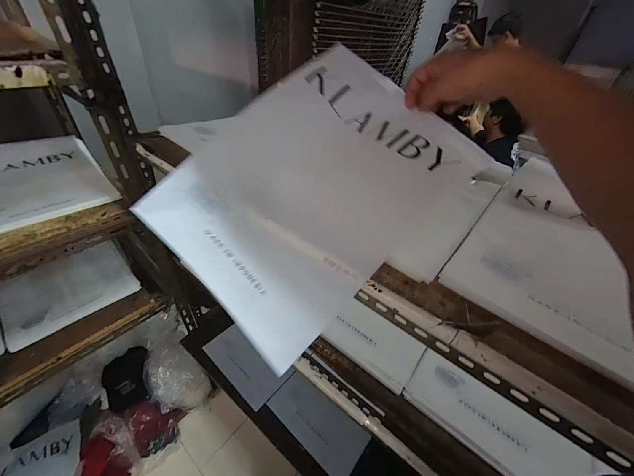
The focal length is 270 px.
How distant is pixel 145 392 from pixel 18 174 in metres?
0.985

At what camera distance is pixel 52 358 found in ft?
2.326

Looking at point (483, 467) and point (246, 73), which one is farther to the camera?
point (246, 73)

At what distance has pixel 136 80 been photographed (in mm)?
1088

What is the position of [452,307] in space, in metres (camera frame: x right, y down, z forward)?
(0.148, 0.076, 0.295)

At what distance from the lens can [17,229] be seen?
598mm

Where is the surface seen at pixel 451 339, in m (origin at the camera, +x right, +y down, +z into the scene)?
(0.136, 0.102, 0.272)

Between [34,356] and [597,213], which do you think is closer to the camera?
[597,213]

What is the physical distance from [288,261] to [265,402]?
0.706 metres

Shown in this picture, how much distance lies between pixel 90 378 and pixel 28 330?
2.093ft

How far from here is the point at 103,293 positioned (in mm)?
822

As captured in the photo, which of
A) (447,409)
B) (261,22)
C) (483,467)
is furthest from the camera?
(261,22)

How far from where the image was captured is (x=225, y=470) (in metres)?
1.115

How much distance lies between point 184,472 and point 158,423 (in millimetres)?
218

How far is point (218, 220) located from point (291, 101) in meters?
0.204

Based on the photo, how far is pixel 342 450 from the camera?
770 millimetres

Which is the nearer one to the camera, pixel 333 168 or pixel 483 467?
pixel 333 168

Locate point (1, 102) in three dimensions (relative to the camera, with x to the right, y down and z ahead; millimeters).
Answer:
(-1111, -477, 950)

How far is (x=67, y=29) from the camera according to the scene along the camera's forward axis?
450 millimetres

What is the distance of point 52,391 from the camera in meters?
1.167

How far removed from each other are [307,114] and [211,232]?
0.734ft

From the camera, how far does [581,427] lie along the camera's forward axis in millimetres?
230

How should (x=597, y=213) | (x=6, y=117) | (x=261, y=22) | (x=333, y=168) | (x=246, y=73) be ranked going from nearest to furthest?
(x=597, y=213), (x=333, y=168), (x=6, y=117), (x=261, y=22), (x=246, y=73)
